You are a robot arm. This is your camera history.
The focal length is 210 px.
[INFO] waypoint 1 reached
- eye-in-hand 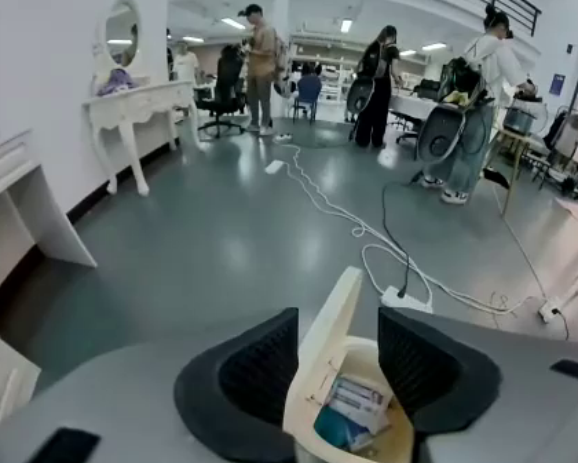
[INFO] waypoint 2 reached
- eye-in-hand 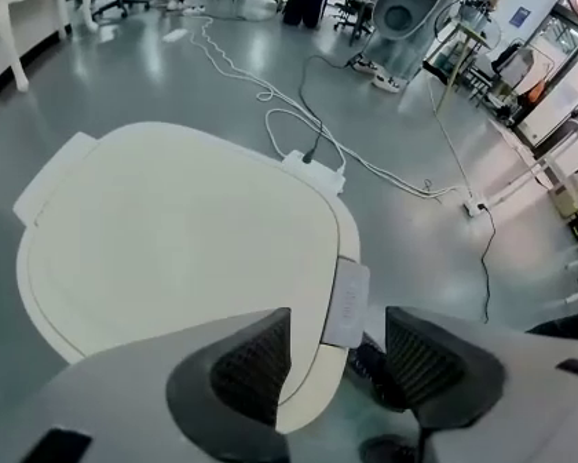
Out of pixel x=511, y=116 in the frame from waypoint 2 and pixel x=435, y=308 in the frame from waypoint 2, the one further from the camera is pixel x=511, y=116 in the frame from waypoint 2.
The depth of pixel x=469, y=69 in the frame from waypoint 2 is 1.85 m.
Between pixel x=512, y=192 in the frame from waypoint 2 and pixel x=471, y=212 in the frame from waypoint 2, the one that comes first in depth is pixel x=471, y=212 in the frame from waypoint 2.
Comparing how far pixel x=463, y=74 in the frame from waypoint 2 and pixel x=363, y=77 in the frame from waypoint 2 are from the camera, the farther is pixel x=463, y=74 in the frame from waypoint 2.
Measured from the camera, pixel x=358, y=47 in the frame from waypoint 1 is 4.14 m away.
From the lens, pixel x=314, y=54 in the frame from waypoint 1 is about 4.58 m away.
